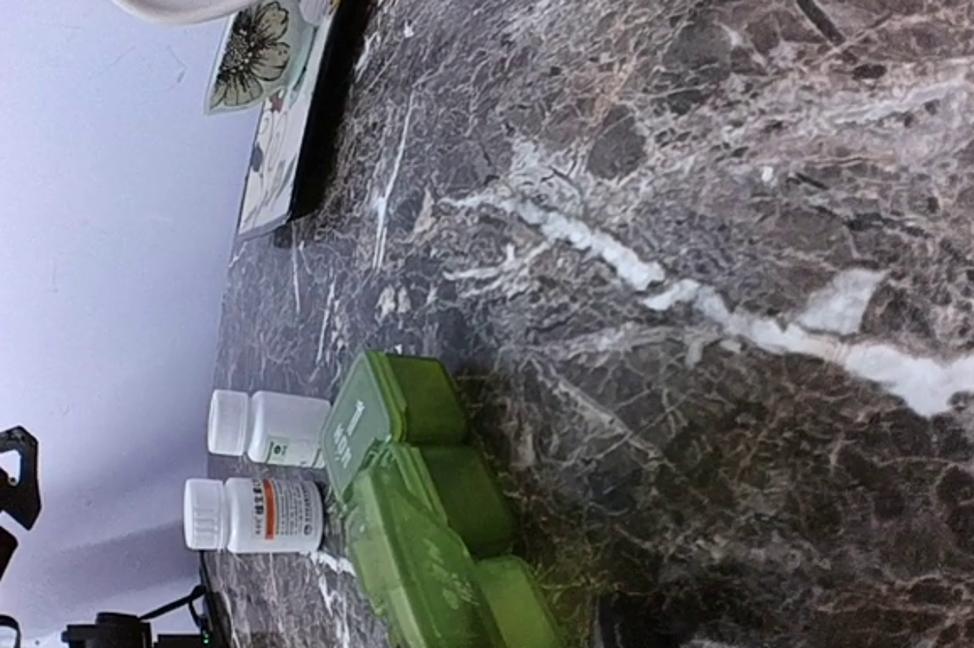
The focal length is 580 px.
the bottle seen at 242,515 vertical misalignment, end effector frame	down 7.1 cm
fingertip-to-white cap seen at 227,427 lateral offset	left 11.5 cm
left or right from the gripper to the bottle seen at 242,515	left
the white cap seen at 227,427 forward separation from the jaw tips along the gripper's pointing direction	10.1 cm
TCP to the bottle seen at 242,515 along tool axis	9.0 cm
